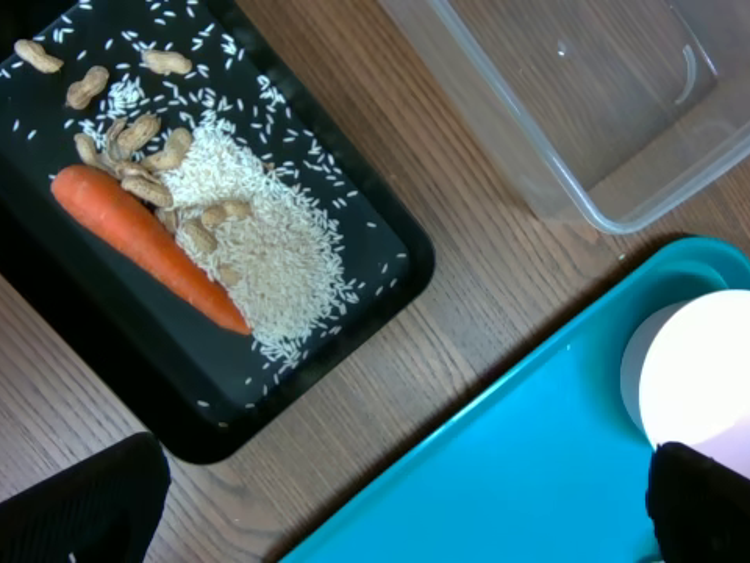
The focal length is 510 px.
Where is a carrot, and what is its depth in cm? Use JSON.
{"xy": [103, 208], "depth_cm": 27.9}
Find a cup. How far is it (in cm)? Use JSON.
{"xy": [722, 368], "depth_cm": 33.2}
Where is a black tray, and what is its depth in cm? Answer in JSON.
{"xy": [163, 357], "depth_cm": 31.0}
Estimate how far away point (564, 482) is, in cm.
34.0
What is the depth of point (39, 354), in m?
0.306
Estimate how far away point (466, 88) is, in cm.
29.2
